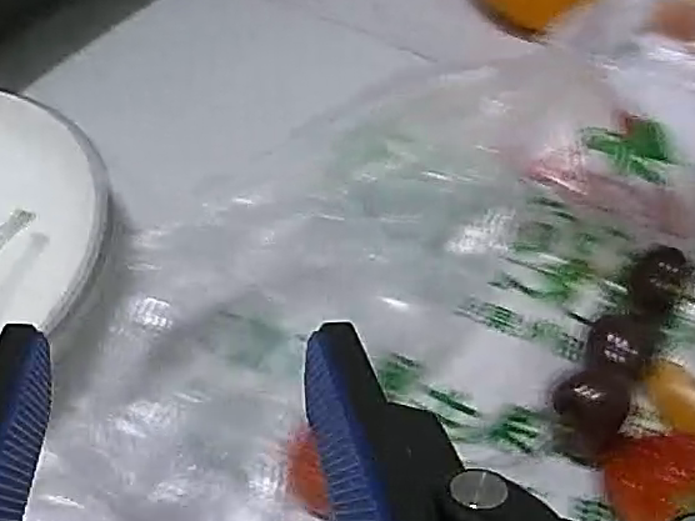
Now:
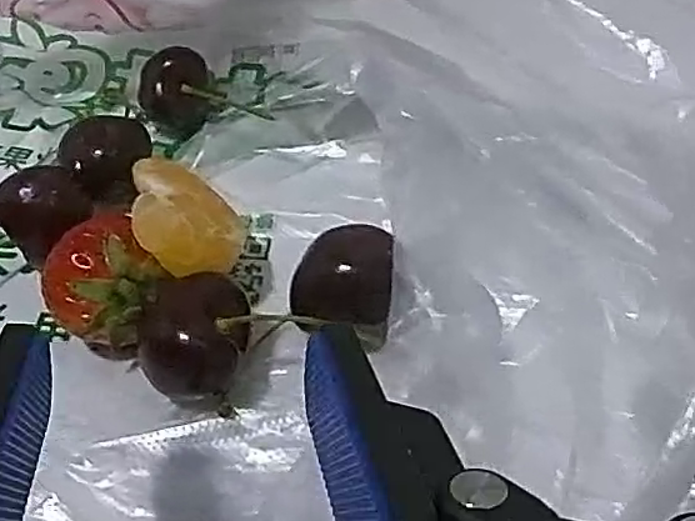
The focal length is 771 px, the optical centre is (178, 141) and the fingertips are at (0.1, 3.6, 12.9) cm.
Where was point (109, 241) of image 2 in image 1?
out of view
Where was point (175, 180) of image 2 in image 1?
out of view
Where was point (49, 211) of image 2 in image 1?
[612, 412]
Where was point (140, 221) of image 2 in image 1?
out of view
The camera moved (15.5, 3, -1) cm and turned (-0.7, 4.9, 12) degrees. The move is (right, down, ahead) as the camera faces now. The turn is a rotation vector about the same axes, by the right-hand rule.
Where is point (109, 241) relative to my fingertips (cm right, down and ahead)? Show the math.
Match in image 1: out of view, so can't triangulate
Depth ≈ 17.9 cm
Right of the camera = (x − centre x) × depth / focal length = (109 − 178) × 17.9 / 771 = -1.6 cm
Down from the camera = (y − centre y) × depth / focal length = (241 − 141) × 17.9 / 771 = 2.3 cm
From the fingertips = (right, down, depth) − fingertips = (-1.6, 2.3, 17.9) − (0.1, 3.6, 12.9) = (-1.7, -1.3, 5.0) cm
Is that point where the fingertips would close? no
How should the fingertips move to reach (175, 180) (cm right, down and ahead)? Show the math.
Match in image 1: out of view, so can't triangulate
Depth ≈ 20.2 cm
Right of the camera = (x − centre x) × depth / focal length = (175 − 178) × 20.2 / 771 = -0.1 cm
Down from the camera = (y − centre y) × depth / focal length = (180 − 141) × 20.2 / 771 = 1.0 cm
From the fingertips = (right, down, depth) − fingertips = (-0.1, 1.0, 20.2) − (0.1, 3.6, 12.9) = (-0.2, -2.6, 7.3) cm
Is that point where the fingertips would close? no
